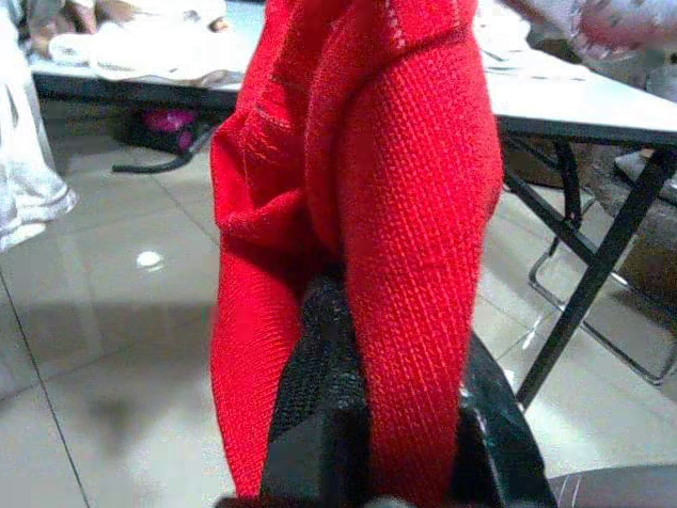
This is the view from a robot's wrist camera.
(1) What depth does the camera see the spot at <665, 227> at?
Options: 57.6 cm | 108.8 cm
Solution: 108.8 cm
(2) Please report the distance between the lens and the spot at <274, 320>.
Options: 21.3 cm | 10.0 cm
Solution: 10.0 cm
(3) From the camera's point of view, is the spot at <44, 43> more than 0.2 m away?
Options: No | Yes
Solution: Yes
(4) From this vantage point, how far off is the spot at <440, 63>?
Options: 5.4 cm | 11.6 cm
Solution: 5.4 cm
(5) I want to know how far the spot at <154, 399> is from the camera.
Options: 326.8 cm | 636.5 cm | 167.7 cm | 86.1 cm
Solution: 86.1 cm
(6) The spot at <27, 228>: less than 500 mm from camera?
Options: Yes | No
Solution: Yes
